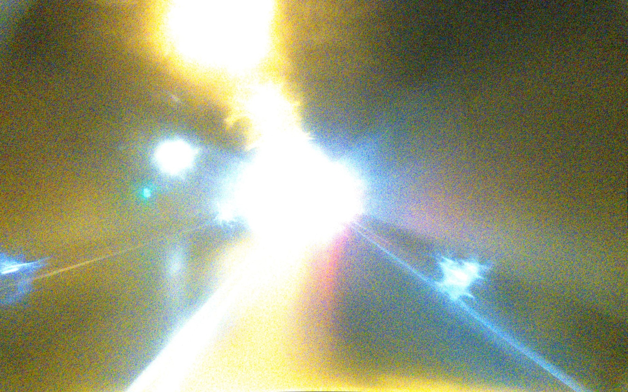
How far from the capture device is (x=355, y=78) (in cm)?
1752

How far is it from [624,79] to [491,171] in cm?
491

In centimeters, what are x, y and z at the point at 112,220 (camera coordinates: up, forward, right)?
(-87, 1749, -686)

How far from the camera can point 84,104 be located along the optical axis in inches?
590

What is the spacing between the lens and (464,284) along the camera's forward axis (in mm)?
8422

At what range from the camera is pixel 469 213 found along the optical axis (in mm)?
12606

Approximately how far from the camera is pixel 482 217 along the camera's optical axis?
11.8 meters

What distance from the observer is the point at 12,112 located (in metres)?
11.5

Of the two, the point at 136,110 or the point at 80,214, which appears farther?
the point at 136,110

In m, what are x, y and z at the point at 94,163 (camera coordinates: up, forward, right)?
(0.86, 16.03, -6.84)

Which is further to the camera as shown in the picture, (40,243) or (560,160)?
(40,243)

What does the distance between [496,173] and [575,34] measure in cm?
387

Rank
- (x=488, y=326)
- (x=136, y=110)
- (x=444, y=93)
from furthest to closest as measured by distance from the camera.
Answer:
1. (x=136, y=110)
2. (x=444, y=93)
3. (x=488, y=326)

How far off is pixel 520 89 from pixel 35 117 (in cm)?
1063

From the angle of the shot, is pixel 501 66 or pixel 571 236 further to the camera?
pixel 501 66

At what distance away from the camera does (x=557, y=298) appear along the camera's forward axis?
6.79m

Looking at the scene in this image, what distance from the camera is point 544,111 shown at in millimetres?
8682

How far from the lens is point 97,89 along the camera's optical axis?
49.9 feet

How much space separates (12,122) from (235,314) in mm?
7797

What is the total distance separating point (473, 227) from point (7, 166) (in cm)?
1041

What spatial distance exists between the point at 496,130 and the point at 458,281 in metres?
3.91

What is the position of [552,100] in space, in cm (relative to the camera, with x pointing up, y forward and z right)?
(141, 850, 376)

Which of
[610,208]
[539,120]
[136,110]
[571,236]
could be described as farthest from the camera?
[136,110]
